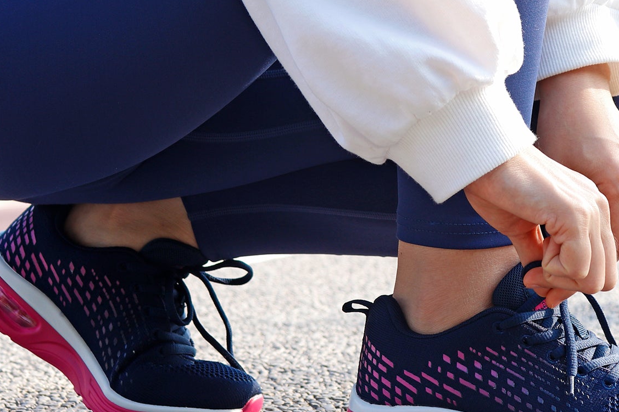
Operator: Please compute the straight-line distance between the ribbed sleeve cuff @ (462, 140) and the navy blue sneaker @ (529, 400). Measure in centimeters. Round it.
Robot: About 22 cm
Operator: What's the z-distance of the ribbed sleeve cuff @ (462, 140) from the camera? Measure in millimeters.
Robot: About 884 mm
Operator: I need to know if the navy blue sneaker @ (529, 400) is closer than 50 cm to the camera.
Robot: No
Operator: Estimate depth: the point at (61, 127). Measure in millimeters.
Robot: About 996 mm
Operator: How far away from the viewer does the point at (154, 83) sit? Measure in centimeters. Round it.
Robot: About 98 cm
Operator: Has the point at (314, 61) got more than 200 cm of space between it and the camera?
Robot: No
